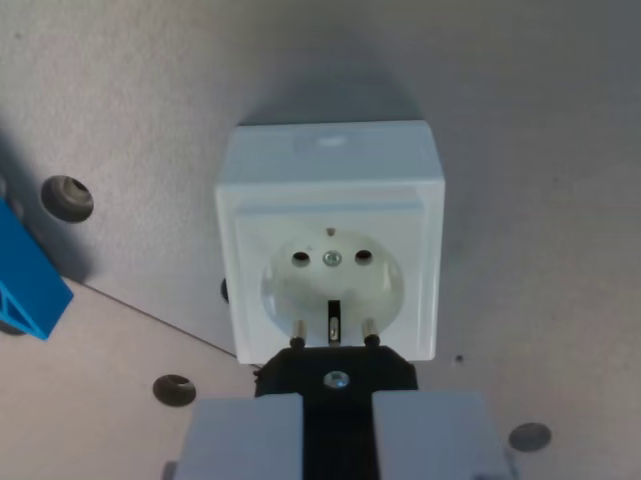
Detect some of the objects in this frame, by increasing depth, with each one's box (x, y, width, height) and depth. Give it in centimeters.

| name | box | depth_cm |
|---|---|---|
| white power socket | [215, 121, 230, 242] | 15.9 |
| blue plastic part | [0, 199, 73, 141] | 20.3 |

